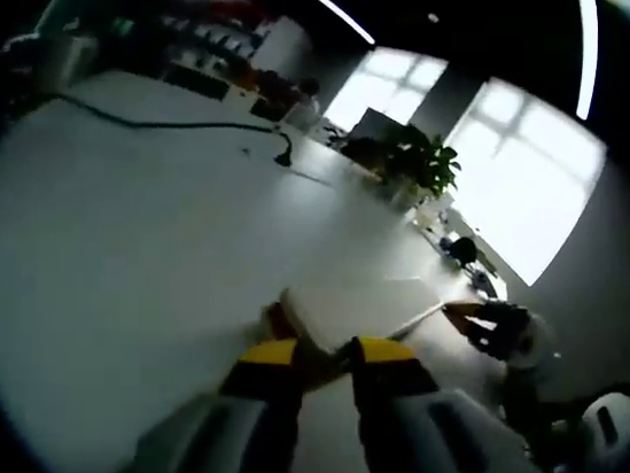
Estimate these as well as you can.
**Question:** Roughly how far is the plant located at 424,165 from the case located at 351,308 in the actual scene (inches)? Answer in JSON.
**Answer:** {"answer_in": 36.6}

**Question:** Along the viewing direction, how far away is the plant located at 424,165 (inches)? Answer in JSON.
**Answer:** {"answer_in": 35.3}

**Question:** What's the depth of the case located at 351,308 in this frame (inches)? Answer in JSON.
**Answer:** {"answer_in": 5.7}

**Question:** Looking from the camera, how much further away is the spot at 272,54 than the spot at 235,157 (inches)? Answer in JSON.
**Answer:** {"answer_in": 129.8}

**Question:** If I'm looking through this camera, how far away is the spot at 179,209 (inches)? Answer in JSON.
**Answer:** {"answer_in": 8.0}

